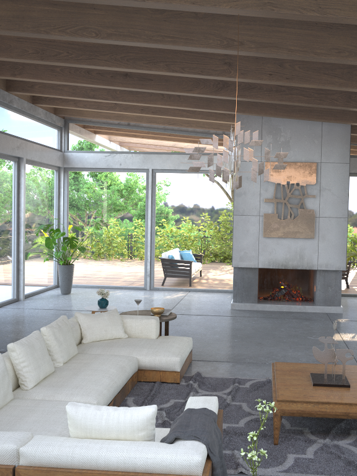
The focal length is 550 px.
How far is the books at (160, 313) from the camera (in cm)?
704.4
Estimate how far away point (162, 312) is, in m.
7.035
